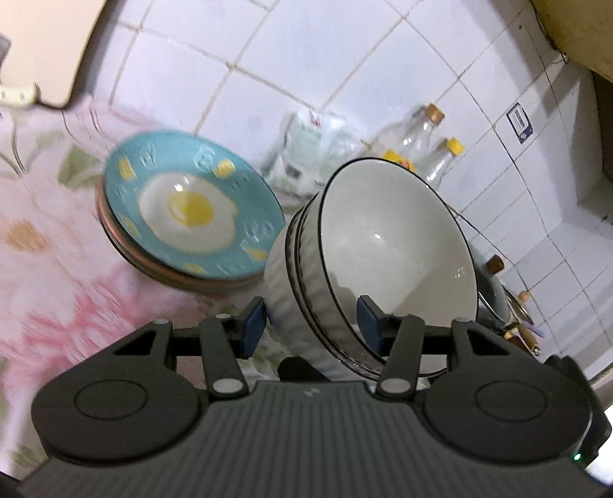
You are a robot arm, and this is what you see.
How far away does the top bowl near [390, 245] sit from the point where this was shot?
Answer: 0.204 meters
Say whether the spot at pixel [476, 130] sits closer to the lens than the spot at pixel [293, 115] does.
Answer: no
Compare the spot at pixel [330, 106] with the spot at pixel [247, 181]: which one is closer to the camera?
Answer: the spot at pixel [247, 181]
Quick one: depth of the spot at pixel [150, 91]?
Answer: 0.316 meters
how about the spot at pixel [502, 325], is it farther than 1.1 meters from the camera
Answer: no
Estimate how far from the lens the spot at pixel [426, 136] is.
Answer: 0.409 meters
